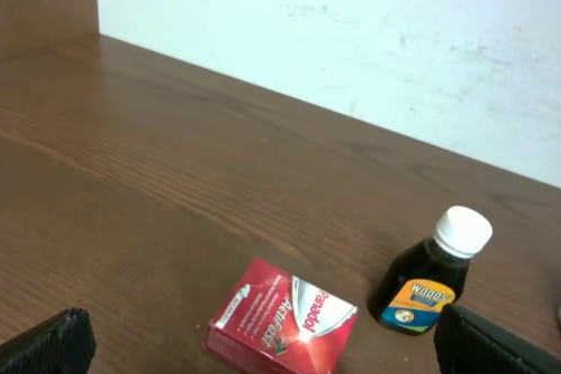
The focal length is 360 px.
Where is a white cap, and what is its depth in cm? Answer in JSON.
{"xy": [462, 235], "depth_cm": 23.1}
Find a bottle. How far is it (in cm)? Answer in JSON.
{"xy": [425, 278], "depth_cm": 25.4}
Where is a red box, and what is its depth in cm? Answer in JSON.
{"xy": [281, 324], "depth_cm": 24.1}
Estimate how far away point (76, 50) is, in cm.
61.0
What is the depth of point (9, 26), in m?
0.529
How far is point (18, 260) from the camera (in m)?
0.278
